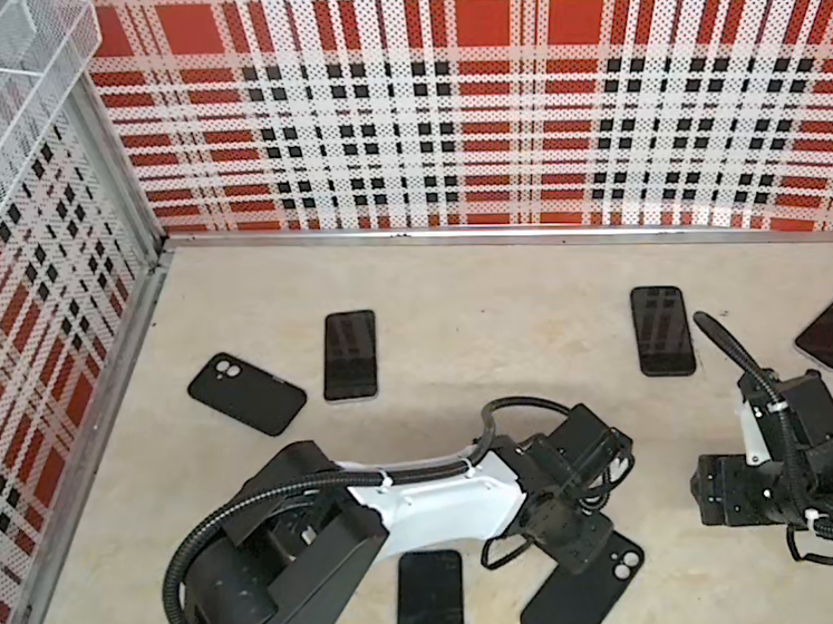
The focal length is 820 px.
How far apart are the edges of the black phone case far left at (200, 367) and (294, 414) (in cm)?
14.9
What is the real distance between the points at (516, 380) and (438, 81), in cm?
40.8
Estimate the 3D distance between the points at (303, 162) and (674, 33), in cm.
54.3
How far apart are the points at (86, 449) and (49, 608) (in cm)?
22.9
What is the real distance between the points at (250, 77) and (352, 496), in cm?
72.2
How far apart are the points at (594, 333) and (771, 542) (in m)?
0.349
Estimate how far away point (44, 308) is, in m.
1.002
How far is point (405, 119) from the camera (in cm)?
113.3
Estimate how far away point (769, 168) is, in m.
1.206
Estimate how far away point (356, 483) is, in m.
0.539
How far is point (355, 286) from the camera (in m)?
1.198
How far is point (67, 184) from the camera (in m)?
1.060
